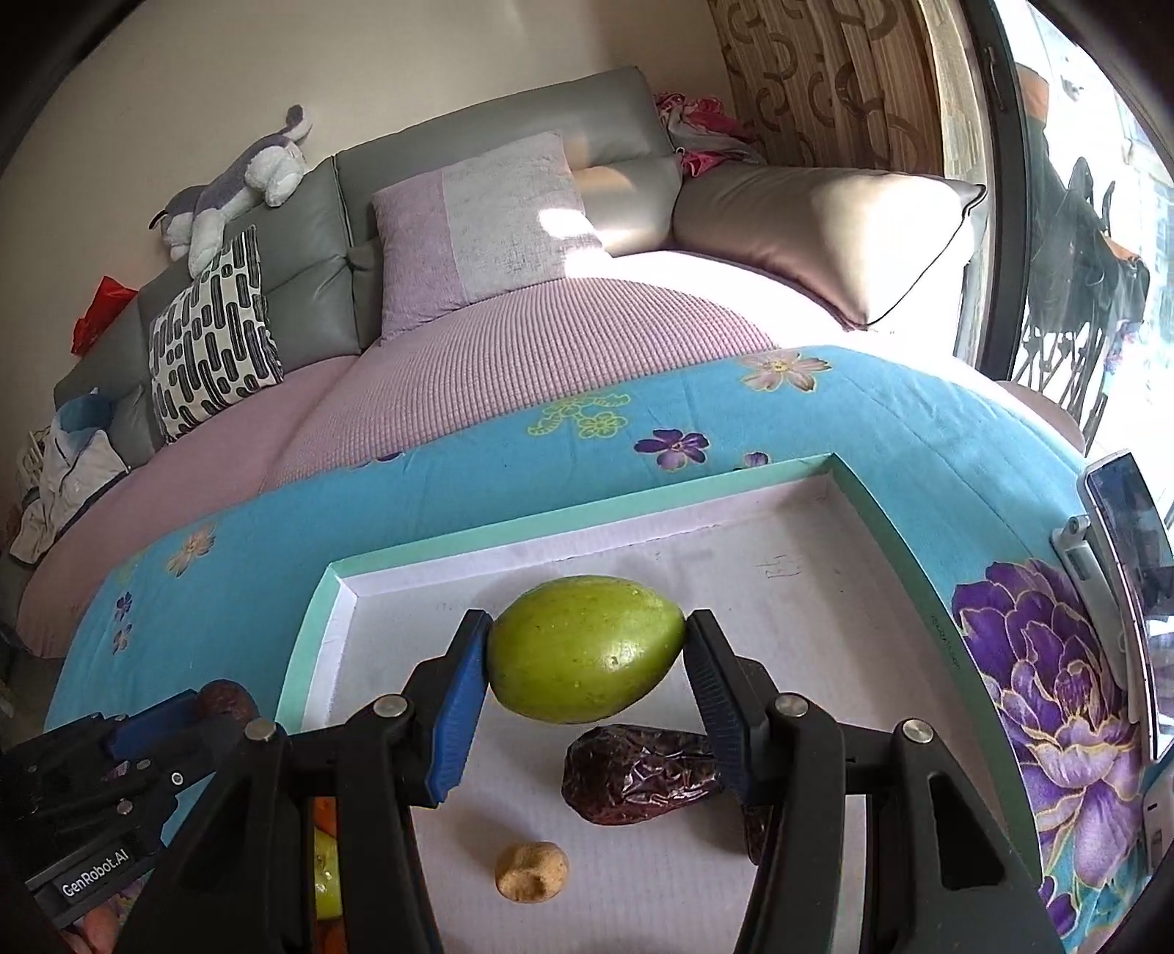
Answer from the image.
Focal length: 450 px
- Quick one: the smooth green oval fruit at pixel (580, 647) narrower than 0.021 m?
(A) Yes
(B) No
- (B) No
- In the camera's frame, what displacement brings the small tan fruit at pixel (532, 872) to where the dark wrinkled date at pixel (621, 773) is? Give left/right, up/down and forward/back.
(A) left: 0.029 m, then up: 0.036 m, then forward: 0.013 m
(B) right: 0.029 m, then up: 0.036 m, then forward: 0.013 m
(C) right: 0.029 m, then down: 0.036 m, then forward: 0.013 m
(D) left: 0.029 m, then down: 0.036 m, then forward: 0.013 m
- (B) right: 0.029 m, then up: 0.036 m, then forward: 0.013 m
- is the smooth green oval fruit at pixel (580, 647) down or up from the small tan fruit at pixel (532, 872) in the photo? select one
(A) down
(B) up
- (B) up
